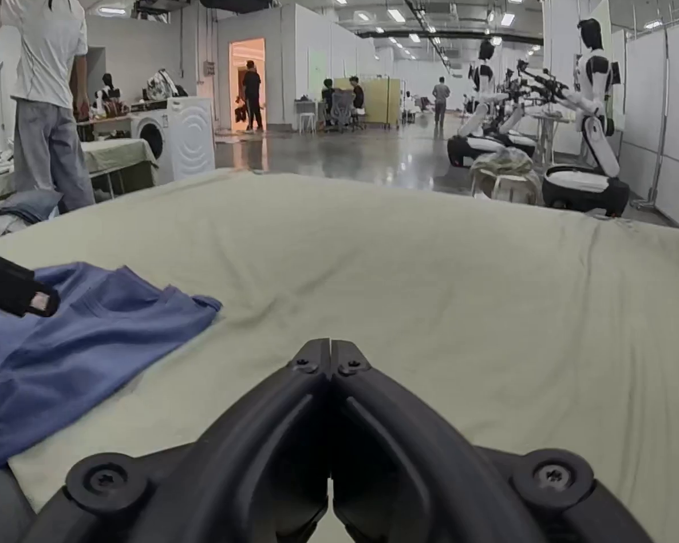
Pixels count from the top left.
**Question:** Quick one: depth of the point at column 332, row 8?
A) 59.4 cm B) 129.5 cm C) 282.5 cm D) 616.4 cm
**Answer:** D) 616.4 cm

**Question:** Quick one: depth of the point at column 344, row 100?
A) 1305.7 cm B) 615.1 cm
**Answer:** B) 615.1 cm

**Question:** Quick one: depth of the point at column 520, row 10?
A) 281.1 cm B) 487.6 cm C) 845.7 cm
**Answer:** B) 487.6 cm

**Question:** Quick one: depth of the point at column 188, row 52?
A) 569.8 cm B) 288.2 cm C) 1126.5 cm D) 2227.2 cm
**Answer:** A) 569.8 cm

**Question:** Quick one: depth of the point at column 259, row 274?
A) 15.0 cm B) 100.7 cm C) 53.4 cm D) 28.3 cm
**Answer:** C) 53.4 cm

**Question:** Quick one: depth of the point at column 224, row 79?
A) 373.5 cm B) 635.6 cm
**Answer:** B) 635.6 cm

